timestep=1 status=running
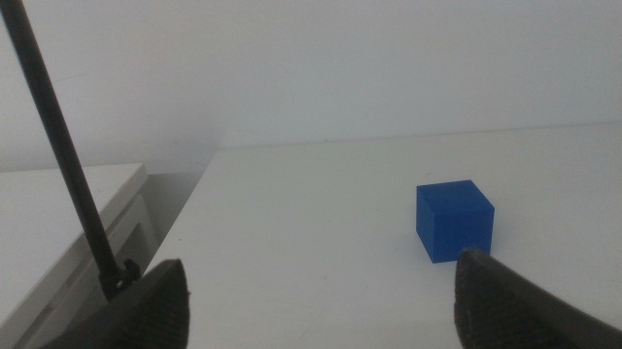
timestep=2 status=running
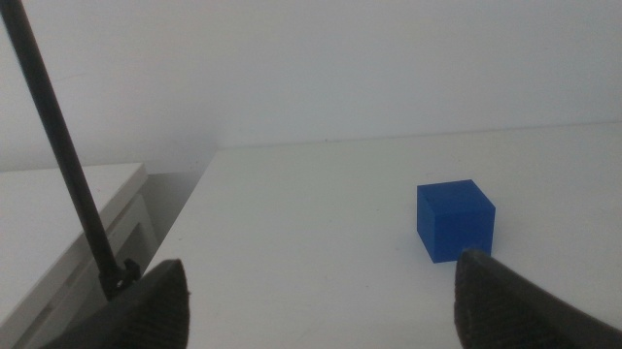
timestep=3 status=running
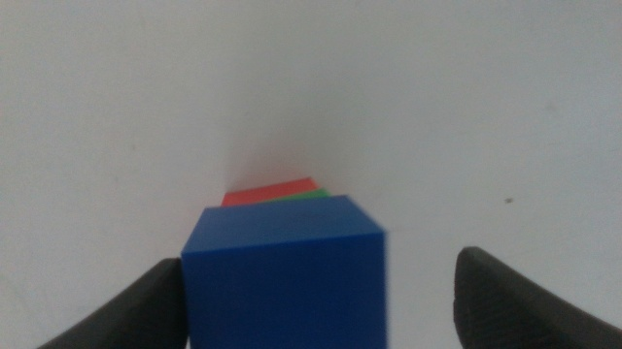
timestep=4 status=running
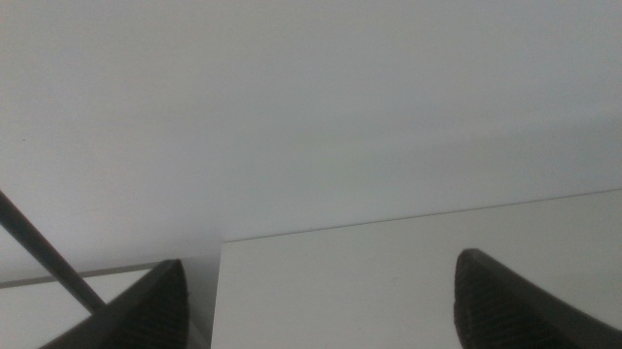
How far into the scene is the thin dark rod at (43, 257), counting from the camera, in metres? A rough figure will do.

0.46 m.

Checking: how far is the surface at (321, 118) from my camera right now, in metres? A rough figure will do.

0.61 m.

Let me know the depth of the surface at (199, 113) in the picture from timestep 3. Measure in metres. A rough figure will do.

0.25 m.

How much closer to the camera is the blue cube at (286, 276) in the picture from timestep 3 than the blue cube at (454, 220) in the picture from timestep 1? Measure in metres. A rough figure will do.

0.24 m.

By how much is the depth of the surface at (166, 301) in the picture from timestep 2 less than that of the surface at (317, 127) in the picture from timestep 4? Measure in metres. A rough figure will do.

0.51 m.

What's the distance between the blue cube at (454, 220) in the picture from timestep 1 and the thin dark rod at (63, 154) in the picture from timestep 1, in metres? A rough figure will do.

0.37 m.

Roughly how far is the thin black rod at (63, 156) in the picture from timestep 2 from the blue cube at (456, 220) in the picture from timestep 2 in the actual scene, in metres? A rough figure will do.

0.37 m.

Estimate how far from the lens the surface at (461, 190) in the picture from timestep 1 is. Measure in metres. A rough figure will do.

0.39 m.

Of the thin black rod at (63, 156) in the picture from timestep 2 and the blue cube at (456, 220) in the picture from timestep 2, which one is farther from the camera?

The thin black rod.

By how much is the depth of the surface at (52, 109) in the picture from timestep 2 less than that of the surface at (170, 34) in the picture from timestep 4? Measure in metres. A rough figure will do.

0.10 m.

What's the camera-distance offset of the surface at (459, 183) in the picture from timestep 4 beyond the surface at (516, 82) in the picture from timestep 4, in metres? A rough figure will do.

0.14 m.

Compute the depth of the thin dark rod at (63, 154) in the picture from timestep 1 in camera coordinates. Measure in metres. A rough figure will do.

0.43 m.

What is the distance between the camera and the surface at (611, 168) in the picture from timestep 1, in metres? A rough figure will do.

0.50 m.

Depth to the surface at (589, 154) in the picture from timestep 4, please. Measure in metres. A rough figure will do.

0.68 m.

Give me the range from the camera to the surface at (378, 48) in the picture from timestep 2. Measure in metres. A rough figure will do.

0.58 m.

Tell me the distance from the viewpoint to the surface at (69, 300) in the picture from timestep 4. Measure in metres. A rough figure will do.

0.78 m.

